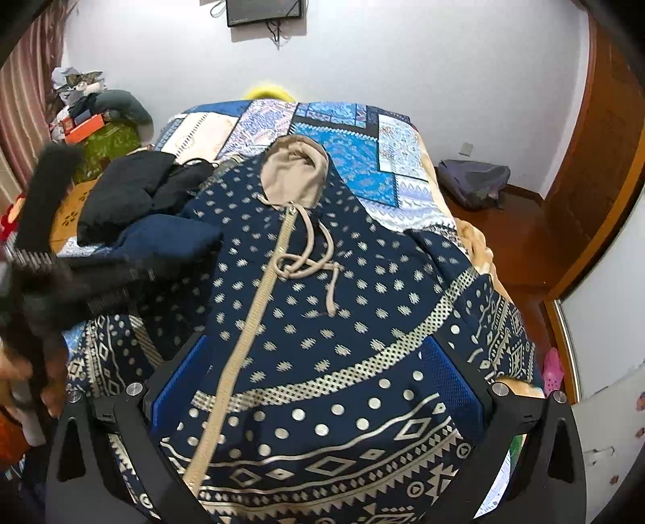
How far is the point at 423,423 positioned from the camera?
132 millimetres

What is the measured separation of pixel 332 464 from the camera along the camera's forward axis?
11.6 centimetres

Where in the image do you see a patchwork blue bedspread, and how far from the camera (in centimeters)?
(355, 145), 54.8 centimeters

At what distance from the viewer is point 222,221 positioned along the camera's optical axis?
1.030ft

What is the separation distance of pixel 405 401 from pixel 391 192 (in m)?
0.41

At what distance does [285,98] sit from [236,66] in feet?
1.19

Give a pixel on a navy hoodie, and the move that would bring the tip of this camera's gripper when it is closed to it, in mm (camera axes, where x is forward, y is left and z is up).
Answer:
(322, 306), offset (110, -6, -2)

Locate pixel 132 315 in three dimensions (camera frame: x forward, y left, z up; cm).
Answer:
(23.2, 21.5, -5.8)

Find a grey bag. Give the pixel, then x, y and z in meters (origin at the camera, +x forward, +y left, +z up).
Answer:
(476, 181), at (1.110, -0.895, 0.473)

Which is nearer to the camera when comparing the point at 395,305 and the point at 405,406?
the point at 405,406

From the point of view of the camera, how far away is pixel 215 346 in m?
0.21

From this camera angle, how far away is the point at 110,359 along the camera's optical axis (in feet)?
0.61

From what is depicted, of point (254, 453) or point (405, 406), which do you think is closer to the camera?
point (254, 453)

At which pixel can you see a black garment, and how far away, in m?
(133, 181), 0.368 m

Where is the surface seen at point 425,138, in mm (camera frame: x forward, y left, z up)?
(1278, -685, 790)

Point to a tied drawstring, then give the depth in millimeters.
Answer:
(306,265), 289 millimeters

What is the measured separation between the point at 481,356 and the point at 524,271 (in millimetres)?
1246

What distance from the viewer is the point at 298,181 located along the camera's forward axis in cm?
34.8

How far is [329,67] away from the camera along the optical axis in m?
1.01

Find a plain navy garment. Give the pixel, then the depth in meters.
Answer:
[169, 241], 0.242 meters

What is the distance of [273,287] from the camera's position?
0.873 feet

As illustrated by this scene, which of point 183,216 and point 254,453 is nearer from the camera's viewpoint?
point 254,453
